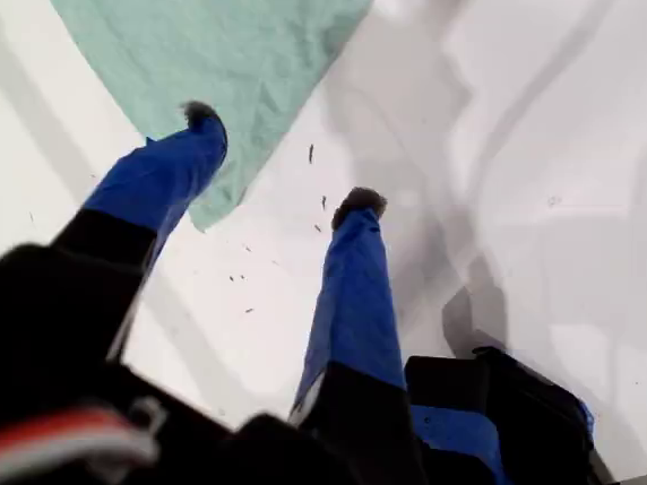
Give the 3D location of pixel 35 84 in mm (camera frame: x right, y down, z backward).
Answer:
(-185, -102, -365)

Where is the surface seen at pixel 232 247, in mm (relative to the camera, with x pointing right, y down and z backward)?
(-58, 3, -357)

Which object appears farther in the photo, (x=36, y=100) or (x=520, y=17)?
(x=36, y=100)

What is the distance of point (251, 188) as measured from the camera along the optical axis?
338 millimetres

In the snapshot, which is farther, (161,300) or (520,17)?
(161,300)

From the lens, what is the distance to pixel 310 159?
0.319 m

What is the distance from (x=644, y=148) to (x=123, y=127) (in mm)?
290

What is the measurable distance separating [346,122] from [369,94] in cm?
2.0

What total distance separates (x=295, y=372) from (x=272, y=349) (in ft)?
0.072

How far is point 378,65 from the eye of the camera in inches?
11.28

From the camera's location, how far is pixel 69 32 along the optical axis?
0.337m

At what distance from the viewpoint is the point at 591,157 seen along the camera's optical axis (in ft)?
0.785

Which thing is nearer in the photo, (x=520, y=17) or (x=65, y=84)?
(x=520, y=17)

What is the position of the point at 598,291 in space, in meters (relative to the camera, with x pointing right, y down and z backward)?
(0.125, 0.022, -0.252)

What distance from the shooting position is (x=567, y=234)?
0.252 metres

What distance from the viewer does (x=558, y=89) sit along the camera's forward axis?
0.238m

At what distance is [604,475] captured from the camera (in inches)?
10.95

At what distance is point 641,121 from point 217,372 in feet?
0.990

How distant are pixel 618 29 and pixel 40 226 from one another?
14.93 inches

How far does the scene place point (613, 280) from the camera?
9.76 inches

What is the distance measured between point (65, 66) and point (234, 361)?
0.721 ft
